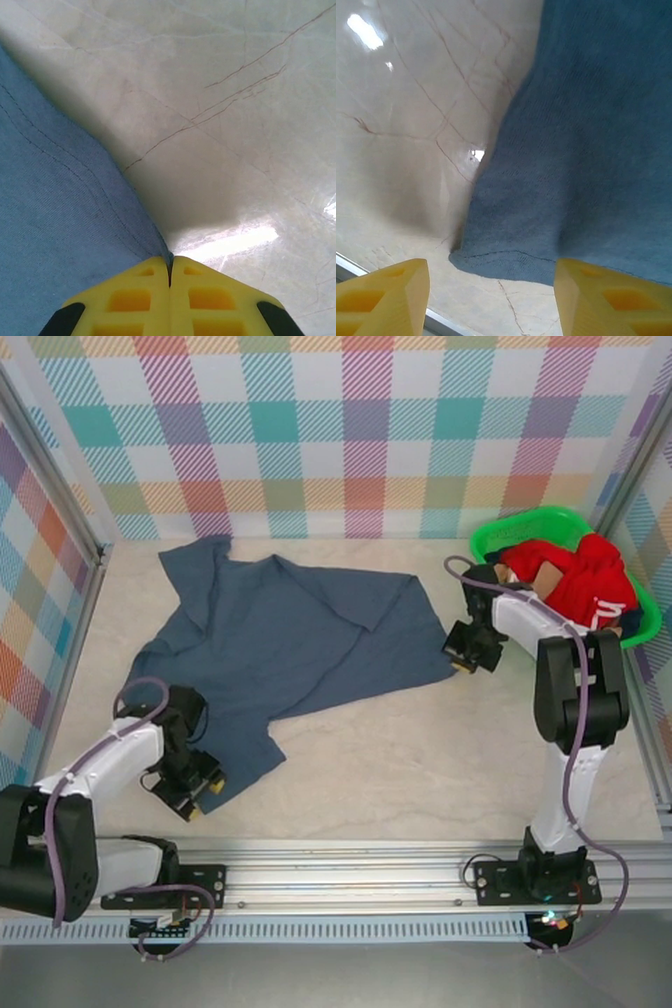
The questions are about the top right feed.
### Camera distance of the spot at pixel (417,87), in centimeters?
6.8 cm

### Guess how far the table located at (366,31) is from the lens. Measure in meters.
0.060 m

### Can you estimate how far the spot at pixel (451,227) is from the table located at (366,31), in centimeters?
6.5 cm

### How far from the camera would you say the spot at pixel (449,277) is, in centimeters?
11.6 cm

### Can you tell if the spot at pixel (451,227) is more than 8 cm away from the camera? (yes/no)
yes

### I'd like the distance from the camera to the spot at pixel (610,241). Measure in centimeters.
10.0 cm

